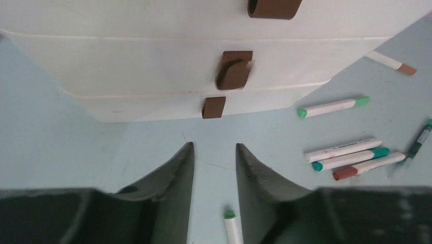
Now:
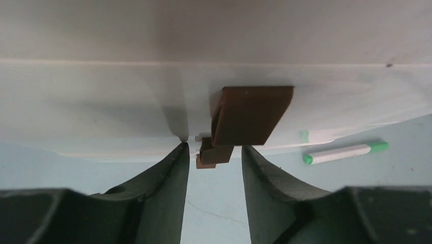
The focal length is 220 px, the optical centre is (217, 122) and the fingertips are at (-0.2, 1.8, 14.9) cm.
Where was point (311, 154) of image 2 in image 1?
[305, 108]
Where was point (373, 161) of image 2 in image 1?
[357, 114]
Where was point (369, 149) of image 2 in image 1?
[354, 102]
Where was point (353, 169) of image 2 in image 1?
[342, 121]
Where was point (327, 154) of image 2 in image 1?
[319, 108]
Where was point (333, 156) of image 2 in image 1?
[324, 110]
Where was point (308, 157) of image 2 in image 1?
[302, 110]
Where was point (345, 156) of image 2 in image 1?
[334, 109]
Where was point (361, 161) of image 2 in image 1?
[348, 114]
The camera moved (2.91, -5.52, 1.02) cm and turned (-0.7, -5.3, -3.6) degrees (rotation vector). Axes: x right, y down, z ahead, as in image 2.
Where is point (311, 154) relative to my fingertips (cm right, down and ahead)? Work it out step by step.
Same point in image 1: (305, 108)
Lens distortion: small
Corrected for the turn = (305, 108) rotated by (0.7, 5.3, 3.6) degrees = (330, 111)
Shift in y = 111 − 154 = -43 px
Pixels from centre = 111 − 122 = -11 px
Depth = (focal length × move down − pixels from centre × move ahead) / shift = (220 × (-5.52) − (-11) × 1.02) / (-43) = (-1214.4 − (-11.22)) / (-43) = -1203.18 / (-43) = 28.0 cm
Right of the camera ≈ 12.1 cm
Down from the camera ≈ 4.1 cm
Offset = (right, down, depth) − fingertips = (12.1, 4.1, 28.0) − (-0.2, 1.8, 14.9) = (12.3, 2.3, 13.1) cm
Between the fingers? no
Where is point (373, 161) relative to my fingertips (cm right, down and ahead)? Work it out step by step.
Same point in image 1: (357, 114)
Lens distortion: small
Corrected for the turn = (357, 114) rotated by (0.7, 5.3, 3.6) degrees = (388, 121)
Shift in y = 121 − 161 = -40 px
Pixels from centre = 121 − 122 = -1 px
Depth = (focal length × move down − pixels from centre × move ahead) / shift = (220 × (-5.52) − (-1) × 1.02) / (-40) = (-1214.4 − (-1.02)) / (-40) = -1213.38 / (-40) = 30.3 cm
Right of the camera ≈ 21.8 cm
Down from the camera ≈ 5.5 cm
Offset = (right, down, depth) − fingertips = (21.8, 5.5, 30.3) − (-0.2, 1.8, 14.9) = (22.0, 3.7, 15.4) cm
Between the fingers? no
